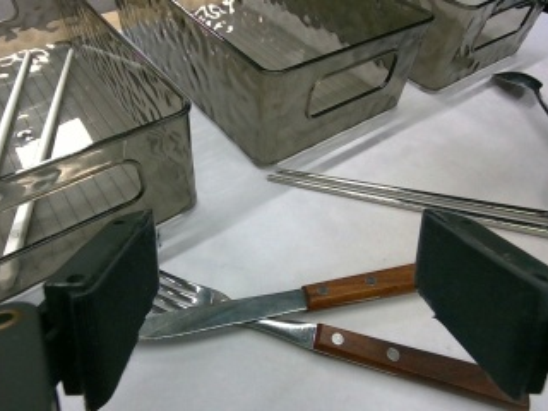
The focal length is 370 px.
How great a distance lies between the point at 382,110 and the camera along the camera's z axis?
313 mm

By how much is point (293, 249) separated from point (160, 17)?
8.42 inches

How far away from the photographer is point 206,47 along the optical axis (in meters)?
0.25

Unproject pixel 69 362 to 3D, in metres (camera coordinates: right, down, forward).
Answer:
(-0.036, 0.028, 0.064)

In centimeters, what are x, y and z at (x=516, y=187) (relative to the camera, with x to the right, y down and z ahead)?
(17.3, -1.3, 27.2)

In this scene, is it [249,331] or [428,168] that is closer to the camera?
[249,331]

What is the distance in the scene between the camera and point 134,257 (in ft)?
0.26

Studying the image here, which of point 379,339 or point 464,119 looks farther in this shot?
point 464,119

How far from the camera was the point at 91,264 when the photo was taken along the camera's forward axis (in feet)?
0.23

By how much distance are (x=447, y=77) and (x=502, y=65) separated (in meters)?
0.09

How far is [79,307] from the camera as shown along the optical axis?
0.06m

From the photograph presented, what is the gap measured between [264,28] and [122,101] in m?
0.20

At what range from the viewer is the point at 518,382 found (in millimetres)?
71

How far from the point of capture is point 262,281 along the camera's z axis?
8.16 inches

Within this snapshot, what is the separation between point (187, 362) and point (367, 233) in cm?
13.0

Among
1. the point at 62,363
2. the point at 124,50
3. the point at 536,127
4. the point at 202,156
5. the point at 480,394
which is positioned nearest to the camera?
the point at 62,363

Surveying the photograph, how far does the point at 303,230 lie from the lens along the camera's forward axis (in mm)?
233
